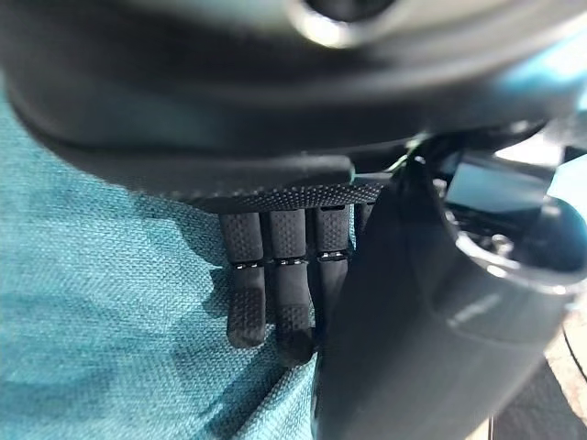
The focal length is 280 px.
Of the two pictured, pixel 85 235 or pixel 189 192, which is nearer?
pixel 189 192

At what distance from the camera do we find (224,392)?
0.345ft

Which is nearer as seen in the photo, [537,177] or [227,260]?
[537,177]

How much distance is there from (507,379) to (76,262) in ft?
0.426

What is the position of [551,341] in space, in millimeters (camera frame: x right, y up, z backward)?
(46, -21, -52)

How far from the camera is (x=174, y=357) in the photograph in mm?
104

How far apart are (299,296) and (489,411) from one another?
7.0 cm

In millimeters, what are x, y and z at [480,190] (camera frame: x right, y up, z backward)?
(32, 8, -52)

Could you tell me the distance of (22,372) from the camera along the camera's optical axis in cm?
9.9

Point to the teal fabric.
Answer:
[93, 302]

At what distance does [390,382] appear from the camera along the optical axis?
61 mm

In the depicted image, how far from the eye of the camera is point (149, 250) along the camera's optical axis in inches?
4.15

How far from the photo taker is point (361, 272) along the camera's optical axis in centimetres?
6.6

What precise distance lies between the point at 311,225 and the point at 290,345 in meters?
0.048

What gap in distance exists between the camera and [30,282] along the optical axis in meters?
0.098

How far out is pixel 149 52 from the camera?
0.041 metres

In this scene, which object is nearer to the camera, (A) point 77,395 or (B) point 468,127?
(B) point 468,127

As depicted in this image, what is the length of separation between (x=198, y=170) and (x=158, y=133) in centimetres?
1.0
